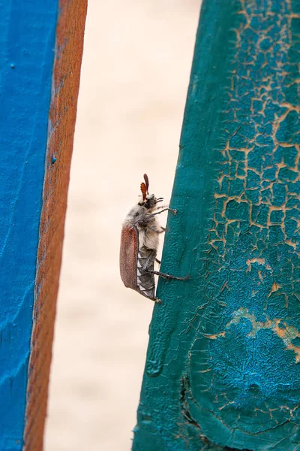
The picture puts the beetle at pixel (142, 244) at a depth of 21.5 centimeters.
The picture puts point (299, 116) at a depth of 14.4 centimeters.
The picture puts point (186, 337) at a depth of 15.5 centimeters.
The picture puts point (37, 37) at a depth of 14.4 centimeters.
The picture puts point (214, 375) at a depth of 15.5 centimeters.
Point (299, 116) and the beetle at pixel (142, 244) are 8.0 centimeters apart.
Measured in 3D, the distance from point (186, 337) to point (214, 375) is 0.9 centimeters.
